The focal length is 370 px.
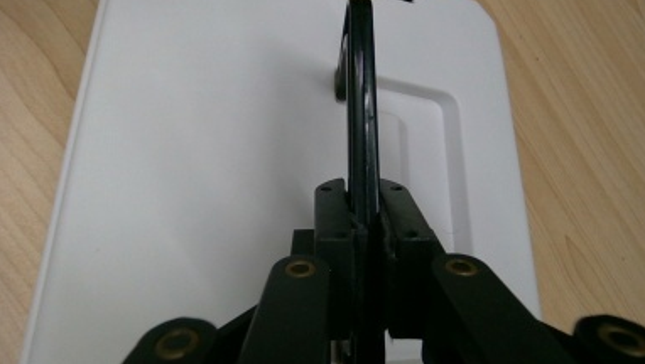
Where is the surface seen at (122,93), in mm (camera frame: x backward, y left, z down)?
(-156, 85, -38)

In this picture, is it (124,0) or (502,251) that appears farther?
(502,251)

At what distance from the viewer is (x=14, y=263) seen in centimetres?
14.0

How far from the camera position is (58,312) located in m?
0.120

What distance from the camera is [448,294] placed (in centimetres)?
6.3

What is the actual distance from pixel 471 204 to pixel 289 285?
0.155 meters

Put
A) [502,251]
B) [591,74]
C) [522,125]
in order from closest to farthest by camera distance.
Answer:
1. [502,251]
2. [522,125]
3. [591,74]

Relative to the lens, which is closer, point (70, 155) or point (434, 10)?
point (70, 155)

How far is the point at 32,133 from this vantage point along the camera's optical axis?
14.8 centimetres

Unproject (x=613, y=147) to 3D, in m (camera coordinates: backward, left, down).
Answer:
(-0.243, -0.196, -0.023)

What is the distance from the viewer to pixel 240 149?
167mm

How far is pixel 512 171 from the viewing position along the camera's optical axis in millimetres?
207

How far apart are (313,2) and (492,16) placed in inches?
4.64

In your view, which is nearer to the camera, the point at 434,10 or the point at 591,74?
the point at 434,10

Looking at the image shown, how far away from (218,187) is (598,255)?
0.757 feet

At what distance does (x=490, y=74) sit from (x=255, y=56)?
0.136 meters

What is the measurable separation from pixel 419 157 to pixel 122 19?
6.15 inches

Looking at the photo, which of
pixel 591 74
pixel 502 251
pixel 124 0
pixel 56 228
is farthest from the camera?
pixel 591 74

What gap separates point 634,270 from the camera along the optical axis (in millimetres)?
232

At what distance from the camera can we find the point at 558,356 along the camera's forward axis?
0.163 feet

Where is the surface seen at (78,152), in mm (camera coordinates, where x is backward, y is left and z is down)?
(-146, 97, -12)

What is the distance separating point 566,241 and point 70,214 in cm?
25.7

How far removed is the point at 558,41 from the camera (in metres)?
0.243
